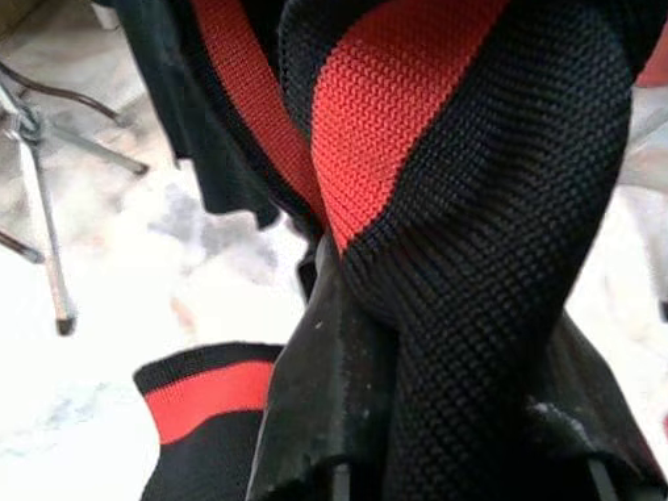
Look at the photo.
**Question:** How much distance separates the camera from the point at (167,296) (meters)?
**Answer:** Around 1.007 meters.

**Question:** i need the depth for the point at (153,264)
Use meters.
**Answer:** 1.063 meters or so.

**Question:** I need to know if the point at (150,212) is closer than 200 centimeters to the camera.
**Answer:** Yes.

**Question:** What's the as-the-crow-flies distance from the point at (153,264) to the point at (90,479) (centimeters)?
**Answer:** The distance is about 40.8 centimeters.

